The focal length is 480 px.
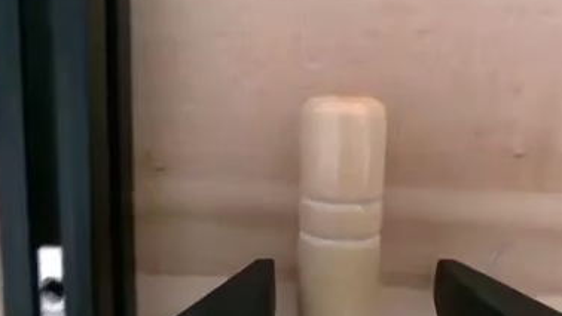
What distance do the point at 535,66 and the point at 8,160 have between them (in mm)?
118

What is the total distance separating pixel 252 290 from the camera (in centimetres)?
8.7

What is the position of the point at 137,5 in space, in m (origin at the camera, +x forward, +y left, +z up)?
(0.118, 0.033, 0.035)

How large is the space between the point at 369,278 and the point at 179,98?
6.1cm

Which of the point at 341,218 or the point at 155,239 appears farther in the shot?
the point at 155,239

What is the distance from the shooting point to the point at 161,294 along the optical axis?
0.393 ft

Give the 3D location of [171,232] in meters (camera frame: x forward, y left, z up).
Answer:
(0.119, 0.027, -0.018)

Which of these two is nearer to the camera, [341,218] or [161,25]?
[341,218]

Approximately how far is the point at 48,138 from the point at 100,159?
11mm

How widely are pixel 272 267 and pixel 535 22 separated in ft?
0.268

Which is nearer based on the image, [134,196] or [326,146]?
[326,146]

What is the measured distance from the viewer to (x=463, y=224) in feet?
0.369

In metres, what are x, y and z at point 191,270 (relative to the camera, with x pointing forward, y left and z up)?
(0.119, 0.022, -0.028)

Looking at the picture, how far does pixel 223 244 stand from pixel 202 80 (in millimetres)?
39

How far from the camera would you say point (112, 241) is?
110 mm

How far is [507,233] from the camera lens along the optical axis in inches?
4.39

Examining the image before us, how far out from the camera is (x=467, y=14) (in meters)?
0.110

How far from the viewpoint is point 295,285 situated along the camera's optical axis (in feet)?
0.382

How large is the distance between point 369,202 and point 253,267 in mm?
28

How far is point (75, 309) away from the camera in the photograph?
0.103m

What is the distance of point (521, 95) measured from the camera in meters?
0.110
